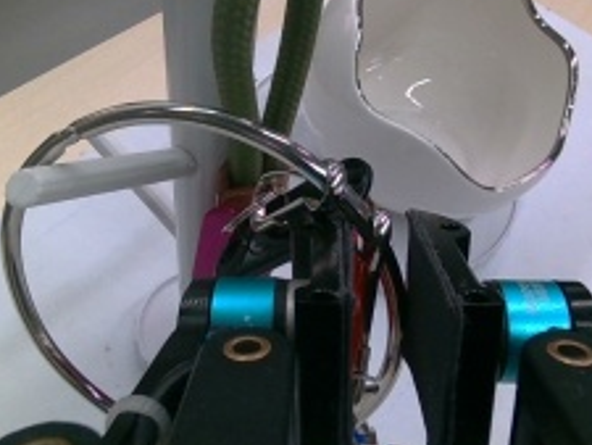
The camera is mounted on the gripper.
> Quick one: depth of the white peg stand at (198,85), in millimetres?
Looks like 104 millimetres.
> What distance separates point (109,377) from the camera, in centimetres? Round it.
Looks like 25 centimetres.
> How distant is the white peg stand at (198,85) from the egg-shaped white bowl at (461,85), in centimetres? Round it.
Best guess: 24 centimetres.
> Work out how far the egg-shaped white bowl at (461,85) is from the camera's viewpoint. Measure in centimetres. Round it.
Its depth is about 31 centimetres.
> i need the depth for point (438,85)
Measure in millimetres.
Its depth is about 317 millimetres.
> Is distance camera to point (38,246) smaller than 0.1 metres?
No
